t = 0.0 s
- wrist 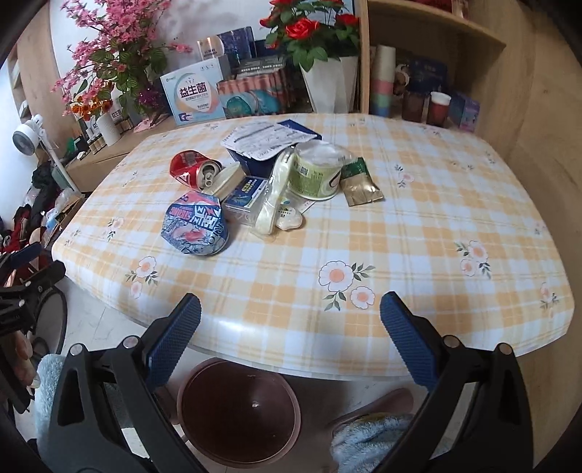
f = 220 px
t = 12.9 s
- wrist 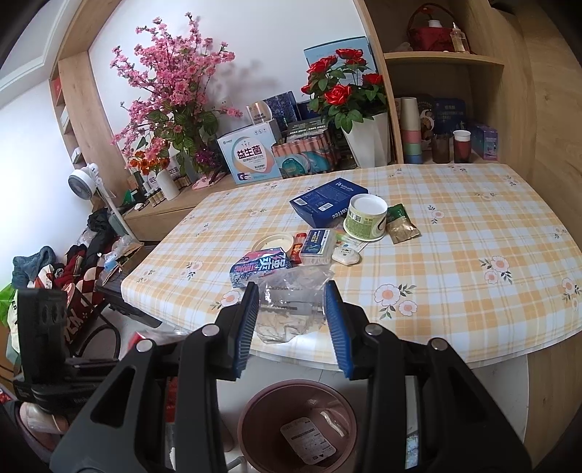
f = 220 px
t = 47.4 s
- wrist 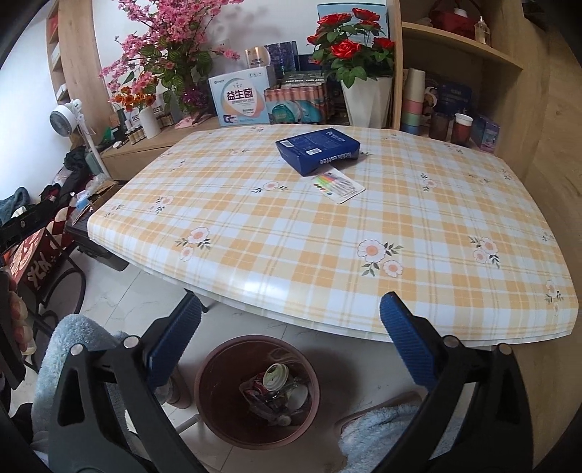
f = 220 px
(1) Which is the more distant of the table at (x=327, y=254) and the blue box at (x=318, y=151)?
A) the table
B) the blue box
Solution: B
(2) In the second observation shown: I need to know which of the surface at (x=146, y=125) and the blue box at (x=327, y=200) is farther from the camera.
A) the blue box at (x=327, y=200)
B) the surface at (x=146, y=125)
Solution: B
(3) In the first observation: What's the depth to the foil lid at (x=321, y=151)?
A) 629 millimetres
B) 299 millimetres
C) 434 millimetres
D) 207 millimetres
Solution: B
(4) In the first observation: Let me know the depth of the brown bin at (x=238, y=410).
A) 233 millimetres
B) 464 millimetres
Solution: B
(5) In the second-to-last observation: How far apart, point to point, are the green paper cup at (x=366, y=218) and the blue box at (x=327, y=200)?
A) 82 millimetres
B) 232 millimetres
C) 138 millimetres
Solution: C
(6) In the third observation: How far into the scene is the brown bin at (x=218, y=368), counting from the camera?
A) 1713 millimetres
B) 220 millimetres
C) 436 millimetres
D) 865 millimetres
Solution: C
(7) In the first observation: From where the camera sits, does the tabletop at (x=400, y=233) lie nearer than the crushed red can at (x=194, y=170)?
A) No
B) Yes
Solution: B
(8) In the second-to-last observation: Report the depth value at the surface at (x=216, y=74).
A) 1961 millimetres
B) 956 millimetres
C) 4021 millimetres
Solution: B
